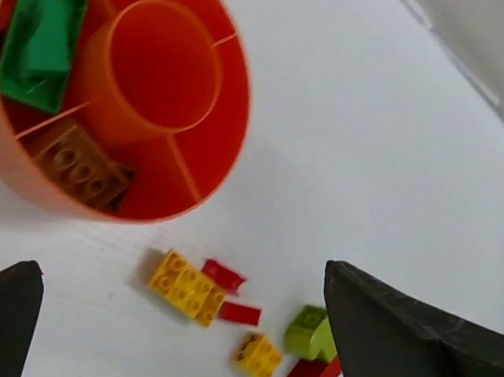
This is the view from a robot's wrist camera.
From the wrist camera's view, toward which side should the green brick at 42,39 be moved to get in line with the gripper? Right
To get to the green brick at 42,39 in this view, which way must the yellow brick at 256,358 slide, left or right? Left
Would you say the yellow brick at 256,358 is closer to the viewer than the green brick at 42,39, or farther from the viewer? Farther
